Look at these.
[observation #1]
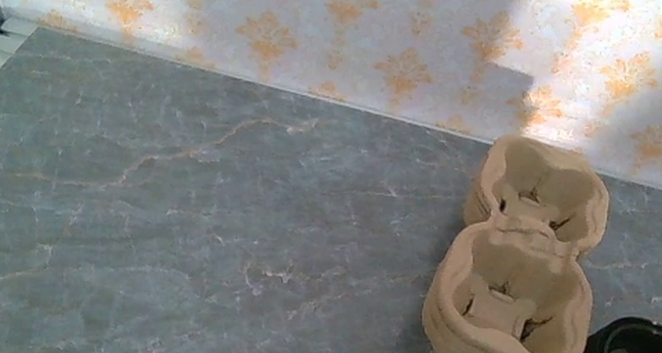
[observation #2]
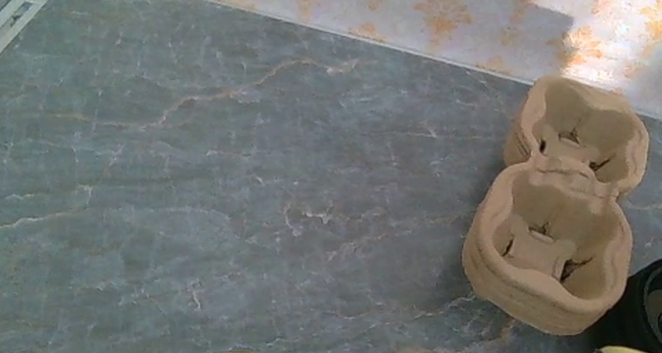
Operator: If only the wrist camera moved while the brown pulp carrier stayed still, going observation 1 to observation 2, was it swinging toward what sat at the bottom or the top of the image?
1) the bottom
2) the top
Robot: 1)
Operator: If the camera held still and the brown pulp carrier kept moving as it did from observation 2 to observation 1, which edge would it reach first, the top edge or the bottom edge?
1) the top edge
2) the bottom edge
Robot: 2)
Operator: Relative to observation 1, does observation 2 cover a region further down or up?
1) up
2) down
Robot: 2)
